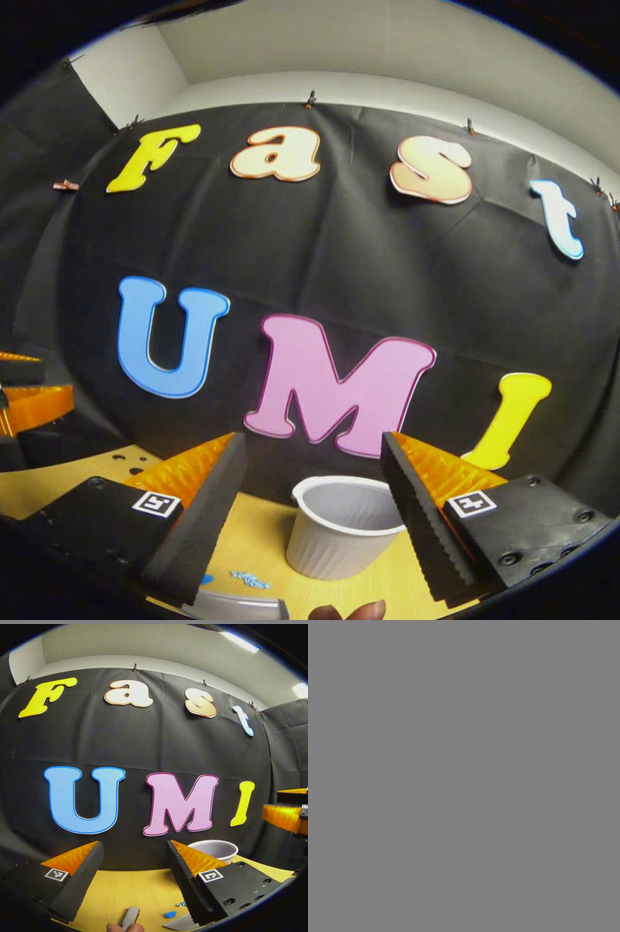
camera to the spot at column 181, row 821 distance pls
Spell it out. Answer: fifty-six centimetres
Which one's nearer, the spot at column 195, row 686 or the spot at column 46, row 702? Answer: the spot at column 46, row 702
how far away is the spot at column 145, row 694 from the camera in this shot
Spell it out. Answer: fifty-two centimetres
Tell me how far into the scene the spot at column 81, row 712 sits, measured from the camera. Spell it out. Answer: forty-four centimetres
